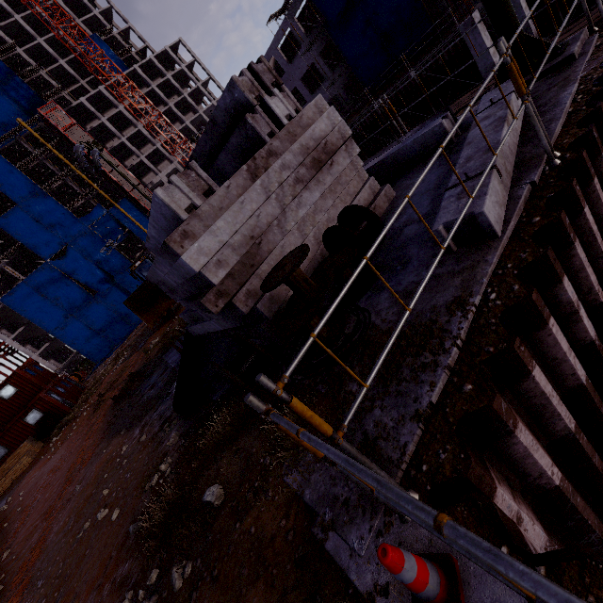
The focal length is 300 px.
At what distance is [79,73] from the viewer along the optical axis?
5800 centimetres

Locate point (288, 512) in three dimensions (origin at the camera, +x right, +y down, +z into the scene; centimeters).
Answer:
(-11, 184, 263)

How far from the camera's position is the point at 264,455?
3309 millimetres

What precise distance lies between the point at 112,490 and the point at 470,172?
802 centimetres

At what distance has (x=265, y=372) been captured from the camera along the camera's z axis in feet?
15.7

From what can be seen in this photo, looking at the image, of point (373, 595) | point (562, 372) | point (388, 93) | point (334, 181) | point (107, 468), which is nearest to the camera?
point (373, 595)

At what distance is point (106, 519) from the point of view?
203 inches

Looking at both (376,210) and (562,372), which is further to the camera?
(376,210)

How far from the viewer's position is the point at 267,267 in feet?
15.5

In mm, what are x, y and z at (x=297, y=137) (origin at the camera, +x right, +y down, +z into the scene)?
(-73, -2839, 5207)

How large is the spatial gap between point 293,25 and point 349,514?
42.6 metres

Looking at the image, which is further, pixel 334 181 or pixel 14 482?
pixel 14 482

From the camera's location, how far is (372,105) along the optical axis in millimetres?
28688

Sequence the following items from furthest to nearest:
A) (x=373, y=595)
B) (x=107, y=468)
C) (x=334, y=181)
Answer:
1. (x=107, y=468)
2. (x=334, y=181)
3. (x=373, y=595)

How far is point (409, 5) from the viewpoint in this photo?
24.1 m

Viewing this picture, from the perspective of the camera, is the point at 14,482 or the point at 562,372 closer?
the point at 562,372

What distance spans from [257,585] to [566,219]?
4129 millimetres

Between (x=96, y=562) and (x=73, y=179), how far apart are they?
6350 cm

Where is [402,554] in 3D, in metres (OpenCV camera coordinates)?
(0.49, 1.22, 1.45)

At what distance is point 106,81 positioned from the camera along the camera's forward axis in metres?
56.8

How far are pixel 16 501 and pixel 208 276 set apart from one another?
1678 centimetres

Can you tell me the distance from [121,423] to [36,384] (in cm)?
2185

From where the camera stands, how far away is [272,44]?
34.7 m
